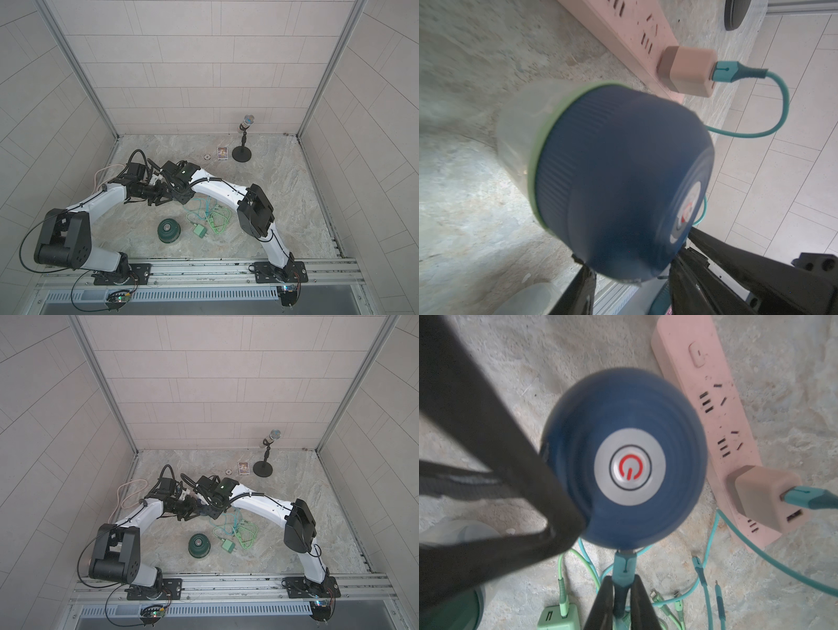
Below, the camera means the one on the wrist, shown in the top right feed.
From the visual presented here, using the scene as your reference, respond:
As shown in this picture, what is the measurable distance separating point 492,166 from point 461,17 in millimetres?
73

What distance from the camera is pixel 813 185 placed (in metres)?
0.568

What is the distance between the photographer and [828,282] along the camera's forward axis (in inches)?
3.51

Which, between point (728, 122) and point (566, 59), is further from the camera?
point (728, 122)

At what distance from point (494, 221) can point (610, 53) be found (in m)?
0.153

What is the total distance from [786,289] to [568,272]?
0.694 ft

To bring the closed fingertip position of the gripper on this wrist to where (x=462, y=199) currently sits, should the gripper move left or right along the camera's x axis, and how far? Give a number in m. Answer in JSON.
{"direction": "left", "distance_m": 0.102}

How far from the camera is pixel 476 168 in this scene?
0.107 metres

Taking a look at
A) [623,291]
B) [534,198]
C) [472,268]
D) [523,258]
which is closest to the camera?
[534,198]

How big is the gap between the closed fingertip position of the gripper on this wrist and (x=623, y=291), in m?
0.368

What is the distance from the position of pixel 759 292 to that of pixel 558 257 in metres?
0.182

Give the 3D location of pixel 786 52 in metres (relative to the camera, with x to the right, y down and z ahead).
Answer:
(0.528, -0.329, 0.593)

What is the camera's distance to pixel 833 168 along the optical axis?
54.0 cm

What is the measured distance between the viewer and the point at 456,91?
0.091m

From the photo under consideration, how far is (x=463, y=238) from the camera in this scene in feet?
0.373

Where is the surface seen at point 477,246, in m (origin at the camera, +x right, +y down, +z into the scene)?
(-0.105, 0.058, 0.122)

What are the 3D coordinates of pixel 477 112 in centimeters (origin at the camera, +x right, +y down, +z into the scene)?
(-8.4, -2.3, 10.0)

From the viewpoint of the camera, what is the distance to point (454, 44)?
8.6cm

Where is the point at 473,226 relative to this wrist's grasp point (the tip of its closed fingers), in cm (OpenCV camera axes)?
(-10.4, -1.2, 2.3)

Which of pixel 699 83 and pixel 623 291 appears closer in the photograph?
pixel 699 83

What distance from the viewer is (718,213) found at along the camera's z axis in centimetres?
74.3

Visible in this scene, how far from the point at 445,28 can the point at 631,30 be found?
10.1cm

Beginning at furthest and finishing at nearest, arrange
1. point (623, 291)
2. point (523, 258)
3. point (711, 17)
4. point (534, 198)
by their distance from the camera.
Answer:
1. point (623, 291)
2. point (711, 17)
3. point (523, 258)
4. point (534, 198)

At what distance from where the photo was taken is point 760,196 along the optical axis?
0.653 m

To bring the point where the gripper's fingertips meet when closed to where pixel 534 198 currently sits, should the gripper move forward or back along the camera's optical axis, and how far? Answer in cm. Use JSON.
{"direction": "back", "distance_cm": 2.6}

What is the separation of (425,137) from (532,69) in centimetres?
6.3
